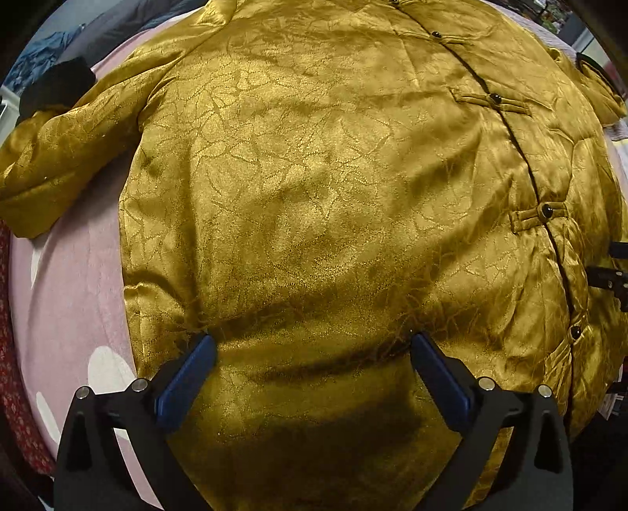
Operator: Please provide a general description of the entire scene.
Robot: A shiny gold jacket with a crackle-like pattern, dark piping and button fastenings is spread out over a pink covering with white spots. Two dark gripper fingers with blue pads extend over its lower part, and part of another dark device is visible at the right edge. Dark and blue fabrics can be seen in the upper left corner.
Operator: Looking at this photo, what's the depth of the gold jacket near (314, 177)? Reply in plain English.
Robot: The camera is separated from the gold jacket near (314, 177) by 0.107 m.
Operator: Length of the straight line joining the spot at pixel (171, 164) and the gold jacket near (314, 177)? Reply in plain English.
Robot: The spot at pixel (171, 164) and the gold jacket near (314, 177) are 0.077 m apart.
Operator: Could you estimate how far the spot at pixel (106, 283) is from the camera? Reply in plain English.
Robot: The camera's distance to the spot at pixel (106, 283) comes out to 0.116 m.
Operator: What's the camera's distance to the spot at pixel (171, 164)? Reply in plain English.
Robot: The spot at pixel (171, 164) appears at a camera distance of 0.104 m.
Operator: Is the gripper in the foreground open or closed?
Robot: The gripper is open, with its two fingers spread apart.
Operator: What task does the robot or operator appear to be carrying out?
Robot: The task appears to involve handling or folding a garment that is laid out on a surface.
